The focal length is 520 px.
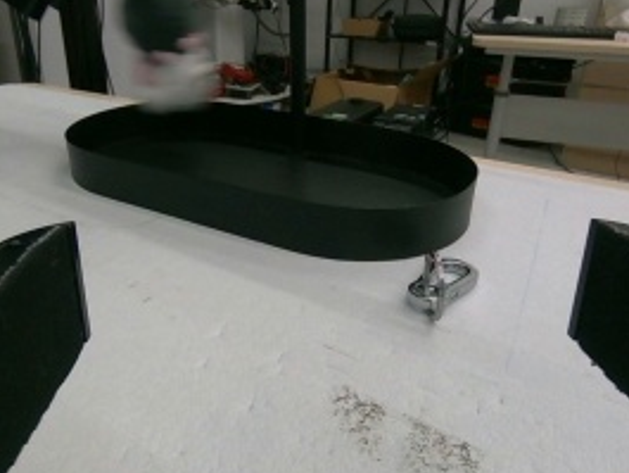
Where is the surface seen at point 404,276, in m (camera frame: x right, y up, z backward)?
(0.043, -0.019, -0.256)

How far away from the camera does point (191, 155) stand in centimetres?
40.3

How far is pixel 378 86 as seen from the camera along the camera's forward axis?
2466mm

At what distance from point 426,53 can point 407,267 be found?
3.011 m

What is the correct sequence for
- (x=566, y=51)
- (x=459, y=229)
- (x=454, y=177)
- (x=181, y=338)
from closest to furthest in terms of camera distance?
(x=181, y=338) < (x=459, y=229) < (x=454, y=177) < (x=566, y=51)

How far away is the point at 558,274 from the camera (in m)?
0.265

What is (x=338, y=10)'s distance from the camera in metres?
3.243

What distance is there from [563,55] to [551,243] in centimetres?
115.7

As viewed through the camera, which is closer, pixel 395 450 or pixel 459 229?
pixel 395 450

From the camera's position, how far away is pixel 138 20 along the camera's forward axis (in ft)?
1.205

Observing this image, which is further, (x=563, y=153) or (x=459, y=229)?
(x=563, y=153)

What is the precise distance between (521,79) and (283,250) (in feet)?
8.247

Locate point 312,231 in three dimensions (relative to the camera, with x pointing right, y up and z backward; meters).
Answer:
(-0.002, 0.003, -0.267)

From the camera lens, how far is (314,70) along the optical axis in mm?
3196

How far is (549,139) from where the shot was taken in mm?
1734

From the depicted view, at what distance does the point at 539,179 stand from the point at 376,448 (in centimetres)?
29.0

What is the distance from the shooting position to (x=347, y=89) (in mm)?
2564

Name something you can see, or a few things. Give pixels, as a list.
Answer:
- tray (281, 191)
